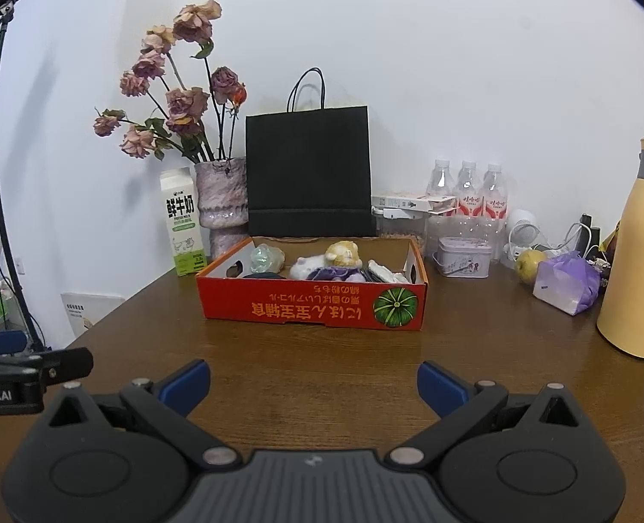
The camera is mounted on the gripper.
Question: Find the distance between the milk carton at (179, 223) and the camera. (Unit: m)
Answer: 0.624 m

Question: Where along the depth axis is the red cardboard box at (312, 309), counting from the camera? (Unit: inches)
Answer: 16.6 in

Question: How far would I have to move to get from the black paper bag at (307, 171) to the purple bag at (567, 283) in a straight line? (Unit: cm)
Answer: 51.4 cm

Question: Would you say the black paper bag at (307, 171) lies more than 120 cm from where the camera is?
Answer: no

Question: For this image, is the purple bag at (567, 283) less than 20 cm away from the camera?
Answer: no

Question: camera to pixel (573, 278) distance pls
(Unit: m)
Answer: 0.405 m

